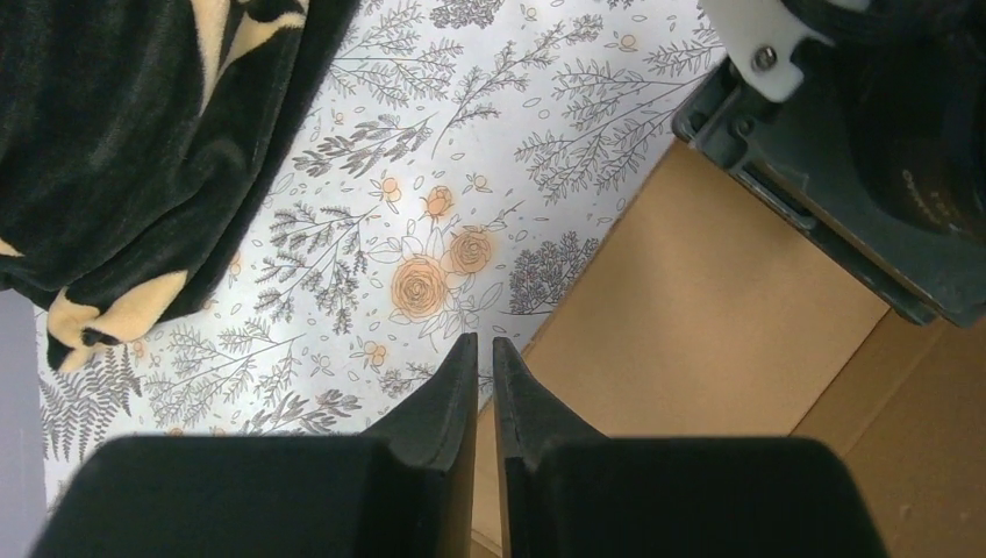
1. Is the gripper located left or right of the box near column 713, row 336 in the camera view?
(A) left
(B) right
A
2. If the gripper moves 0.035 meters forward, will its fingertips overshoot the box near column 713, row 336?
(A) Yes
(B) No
B
